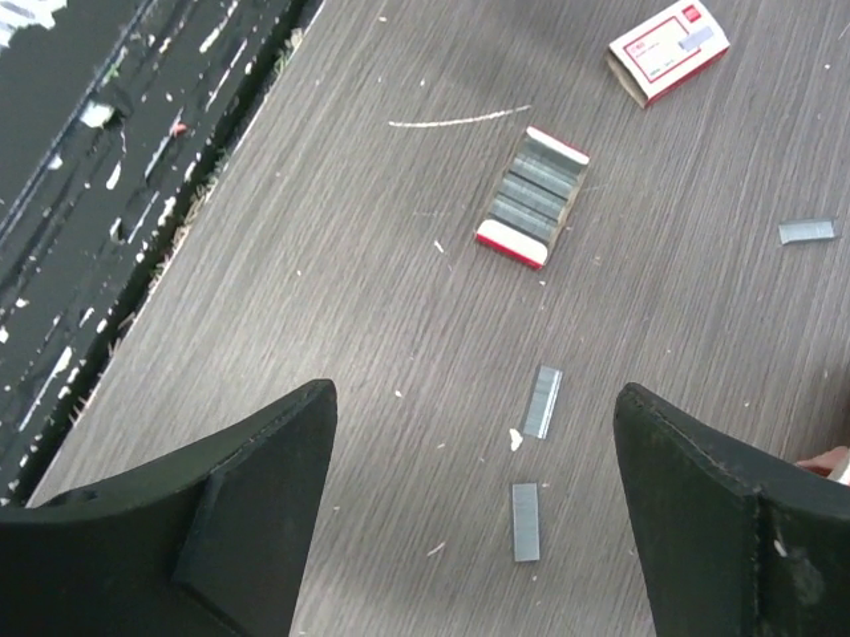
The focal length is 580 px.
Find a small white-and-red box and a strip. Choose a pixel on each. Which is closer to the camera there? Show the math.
Small white-and-red box: pixel (678, 40), depth ≈ 33.1 cm
Strip: pixel (525, 496), depth ≈ 28.0 cm
Compare the depths: 28.0 < 33.1
Closer to the camera: strip
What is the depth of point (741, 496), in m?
0.077
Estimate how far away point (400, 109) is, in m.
0.310
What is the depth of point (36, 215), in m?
0.270
